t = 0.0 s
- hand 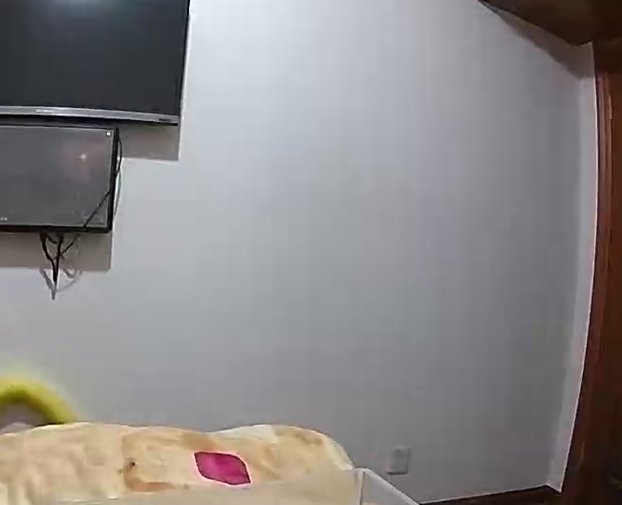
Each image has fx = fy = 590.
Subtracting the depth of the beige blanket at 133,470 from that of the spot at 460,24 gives 1.33 m.
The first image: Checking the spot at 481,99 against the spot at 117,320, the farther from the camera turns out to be the spot at 481,99.
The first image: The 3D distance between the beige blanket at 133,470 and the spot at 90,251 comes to 0.90 m.
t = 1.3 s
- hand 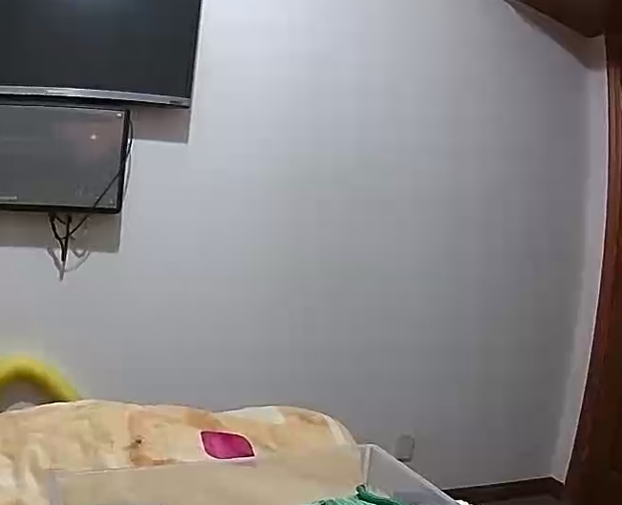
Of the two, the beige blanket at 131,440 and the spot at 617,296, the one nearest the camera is the beige blanket at 131,440.
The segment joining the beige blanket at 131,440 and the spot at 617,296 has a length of 2.09 m.
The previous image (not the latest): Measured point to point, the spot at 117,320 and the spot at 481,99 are 1.53 m apart.
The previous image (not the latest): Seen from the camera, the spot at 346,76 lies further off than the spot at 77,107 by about 0.42 m.
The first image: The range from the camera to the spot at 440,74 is 2.06 m.
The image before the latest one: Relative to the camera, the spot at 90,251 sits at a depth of 1.54 m.
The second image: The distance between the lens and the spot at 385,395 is 1.96 m.
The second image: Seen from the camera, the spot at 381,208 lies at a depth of 1.92 m.
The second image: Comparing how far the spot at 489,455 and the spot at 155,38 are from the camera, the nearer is the spot at 155,38.
